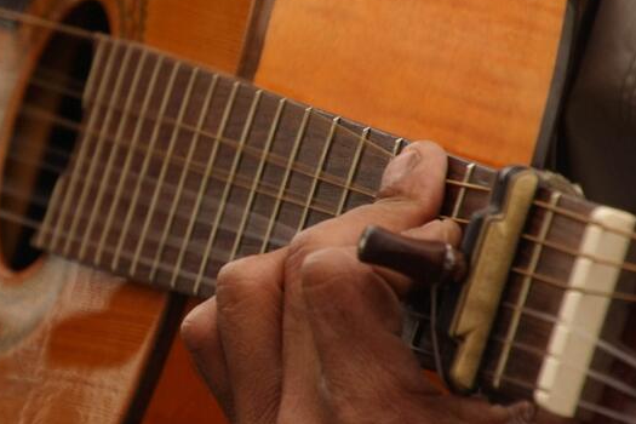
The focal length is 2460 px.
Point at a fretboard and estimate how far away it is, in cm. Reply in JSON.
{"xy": [208, 170], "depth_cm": 68.1}
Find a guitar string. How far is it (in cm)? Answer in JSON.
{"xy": [72, 30], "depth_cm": 78.5}
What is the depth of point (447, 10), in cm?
67.6
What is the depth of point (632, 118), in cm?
66.0
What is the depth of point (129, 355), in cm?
69.8
